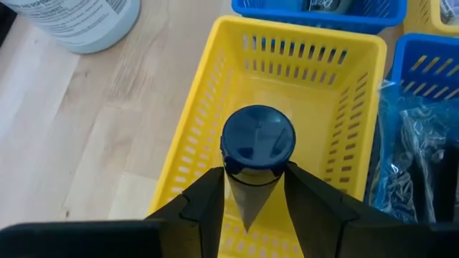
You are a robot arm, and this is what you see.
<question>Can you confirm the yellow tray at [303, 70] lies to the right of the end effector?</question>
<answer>yes</answer>
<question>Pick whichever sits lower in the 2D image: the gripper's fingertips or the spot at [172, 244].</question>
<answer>the spot at [172, 244]</answer>
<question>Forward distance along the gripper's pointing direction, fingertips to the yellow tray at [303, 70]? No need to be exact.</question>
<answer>roughly 4 inches</answer>
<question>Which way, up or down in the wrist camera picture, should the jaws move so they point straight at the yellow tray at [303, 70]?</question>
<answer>up</answer>
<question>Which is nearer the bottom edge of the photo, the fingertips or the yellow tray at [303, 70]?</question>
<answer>the fingertips</answer>
